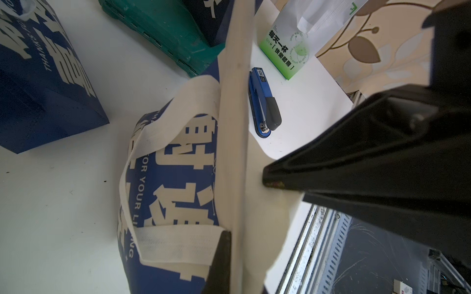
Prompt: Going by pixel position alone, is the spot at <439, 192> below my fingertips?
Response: no

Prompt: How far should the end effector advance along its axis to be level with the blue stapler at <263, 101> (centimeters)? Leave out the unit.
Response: 29.9

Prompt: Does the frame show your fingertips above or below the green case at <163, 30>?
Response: below

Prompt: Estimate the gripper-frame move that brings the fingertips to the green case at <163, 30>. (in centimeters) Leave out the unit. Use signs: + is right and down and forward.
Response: [-12.7, -12.9, +28.4]

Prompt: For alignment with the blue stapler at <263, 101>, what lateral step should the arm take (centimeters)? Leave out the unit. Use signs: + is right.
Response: +6.3

